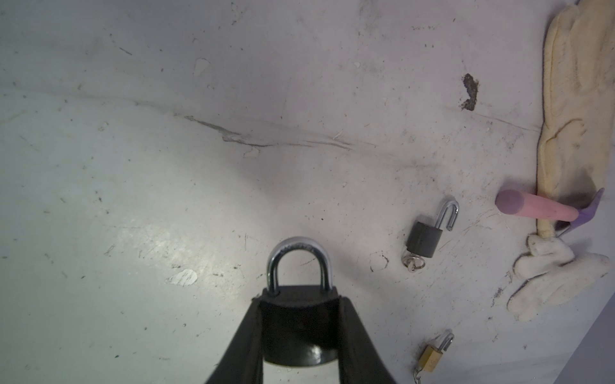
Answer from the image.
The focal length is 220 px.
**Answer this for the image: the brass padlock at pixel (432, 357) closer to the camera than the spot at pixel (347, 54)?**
No

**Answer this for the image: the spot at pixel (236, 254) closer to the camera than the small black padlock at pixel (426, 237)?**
Yes

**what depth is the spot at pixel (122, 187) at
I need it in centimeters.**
12.8 cm

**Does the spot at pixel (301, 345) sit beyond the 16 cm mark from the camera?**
No

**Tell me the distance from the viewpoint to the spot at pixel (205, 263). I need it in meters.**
0.153 m

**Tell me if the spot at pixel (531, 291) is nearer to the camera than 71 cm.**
Yes

